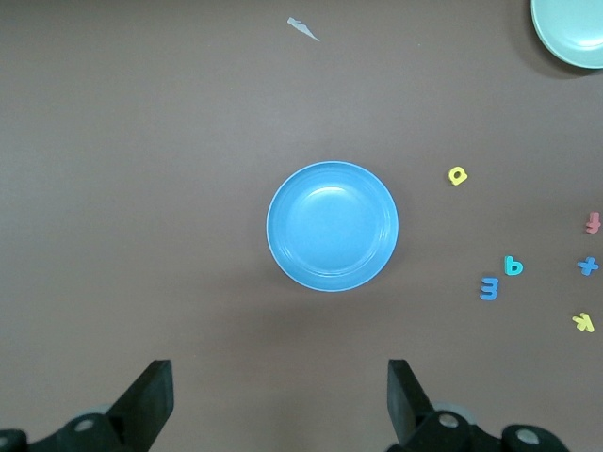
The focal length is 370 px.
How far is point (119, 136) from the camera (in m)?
0.55
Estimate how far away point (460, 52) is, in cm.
54.1
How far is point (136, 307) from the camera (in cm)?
58.7
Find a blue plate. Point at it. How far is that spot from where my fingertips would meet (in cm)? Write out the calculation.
Where the fingertips would meet: pixel (281, 368), depth ≈ 16.4 cm
Blue plate: pixel (333, 226), depth ≈ 56.6 cm
Ahead = object depth − fingertip depth = 56.6 − 16.4 = 40.2 cm
Right of the fingertips ≈ 5.5 cm
Down from the fingertips ≈ -6.8 cm
Total distance = √(ahead² + right² + down²) = √(40.2² + 5.5² + (-6.8)²) = 41.1 cm
